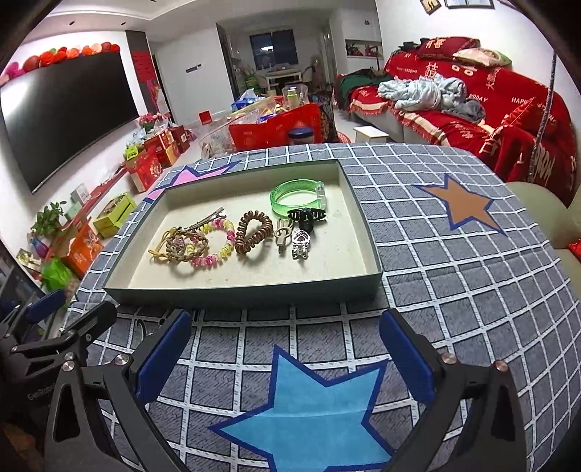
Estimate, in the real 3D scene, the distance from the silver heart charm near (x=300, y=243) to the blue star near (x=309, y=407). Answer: Around 6.1 inches
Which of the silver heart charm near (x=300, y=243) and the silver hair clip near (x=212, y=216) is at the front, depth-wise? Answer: The silver heart charm
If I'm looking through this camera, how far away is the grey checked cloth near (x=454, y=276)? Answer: Around 6.9 inches
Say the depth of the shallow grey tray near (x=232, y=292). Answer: Around 6.8 inches
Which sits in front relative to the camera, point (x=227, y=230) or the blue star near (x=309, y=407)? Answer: The blue star near (x=309, y=407)
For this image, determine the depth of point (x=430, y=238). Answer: Around 8.5 inches
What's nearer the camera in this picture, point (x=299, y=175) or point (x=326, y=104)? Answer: Point (x=299, y=175)
